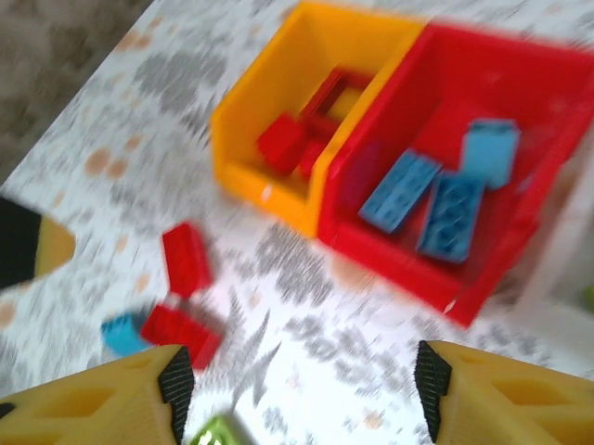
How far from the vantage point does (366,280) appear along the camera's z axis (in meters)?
0.28

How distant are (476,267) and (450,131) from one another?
121 mm

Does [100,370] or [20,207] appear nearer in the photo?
[100,370]

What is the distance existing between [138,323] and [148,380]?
28.1 cm

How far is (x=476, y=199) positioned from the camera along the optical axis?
9.93 inches

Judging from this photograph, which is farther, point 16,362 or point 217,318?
point 16,362

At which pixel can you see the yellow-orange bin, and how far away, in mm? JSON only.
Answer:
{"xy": [251, 177], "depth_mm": 303}

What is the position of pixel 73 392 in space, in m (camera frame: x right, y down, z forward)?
(-0.044, 0.033, 0.069)

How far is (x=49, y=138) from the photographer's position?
51.0 centimetres

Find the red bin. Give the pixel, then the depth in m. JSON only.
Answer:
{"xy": [399, 255], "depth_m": 0.237}

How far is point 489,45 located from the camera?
0.798 feet

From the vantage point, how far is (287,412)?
0.26 meters

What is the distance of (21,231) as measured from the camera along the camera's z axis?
0.18m

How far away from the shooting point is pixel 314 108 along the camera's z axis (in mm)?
325

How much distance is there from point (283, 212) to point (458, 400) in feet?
0.75

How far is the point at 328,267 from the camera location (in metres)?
0.30

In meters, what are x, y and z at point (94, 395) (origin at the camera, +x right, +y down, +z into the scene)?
(-0.040, 0.034, 0.070)

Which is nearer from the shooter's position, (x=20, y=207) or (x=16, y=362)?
(x=20, y=207)

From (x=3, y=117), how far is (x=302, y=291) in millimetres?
540
